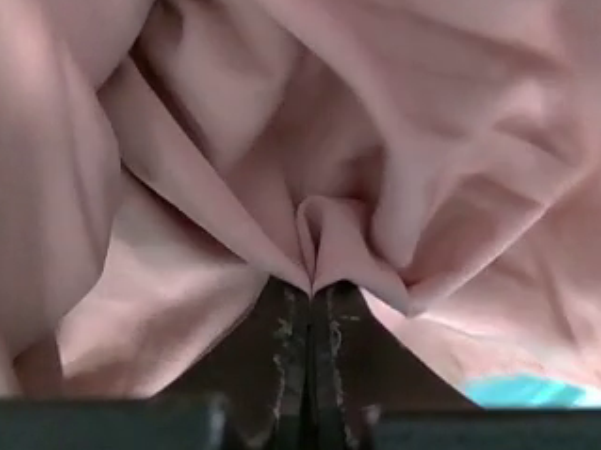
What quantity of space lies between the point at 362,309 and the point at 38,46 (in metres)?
0.067

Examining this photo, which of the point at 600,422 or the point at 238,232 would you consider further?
the point at 238,232

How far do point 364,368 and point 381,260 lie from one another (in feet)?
0.195

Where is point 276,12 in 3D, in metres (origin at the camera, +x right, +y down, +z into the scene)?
(-0.004, -0.039, 0.132)

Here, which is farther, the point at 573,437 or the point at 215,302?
the point at 215,302

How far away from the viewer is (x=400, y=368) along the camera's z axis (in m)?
0.089

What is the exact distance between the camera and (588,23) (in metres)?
0.138

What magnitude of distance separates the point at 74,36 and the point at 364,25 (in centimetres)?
5.3

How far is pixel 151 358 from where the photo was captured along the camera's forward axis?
149 millimetres

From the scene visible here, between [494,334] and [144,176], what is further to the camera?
[494,334]

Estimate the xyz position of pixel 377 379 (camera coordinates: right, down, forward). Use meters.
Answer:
(0.009, 0.018, 0.086)

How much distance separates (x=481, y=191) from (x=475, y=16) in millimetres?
35

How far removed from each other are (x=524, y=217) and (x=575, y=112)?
24 mm

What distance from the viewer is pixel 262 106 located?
14.2cm

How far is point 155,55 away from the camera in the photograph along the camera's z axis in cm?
14.0

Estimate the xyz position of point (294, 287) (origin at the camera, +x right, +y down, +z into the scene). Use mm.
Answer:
(-1, 10, 123)

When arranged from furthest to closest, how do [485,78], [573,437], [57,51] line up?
[485,78] → [57,51] → [573,437]

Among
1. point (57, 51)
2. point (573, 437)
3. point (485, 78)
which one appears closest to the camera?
point (573, 437)

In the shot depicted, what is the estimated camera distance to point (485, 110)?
0.468ft

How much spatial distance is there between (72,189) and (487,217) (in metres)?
0.080

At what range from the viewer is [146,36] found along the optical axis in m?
0.140

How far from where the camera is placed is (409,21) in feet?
0.458

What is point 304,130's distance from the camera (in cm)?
14.8
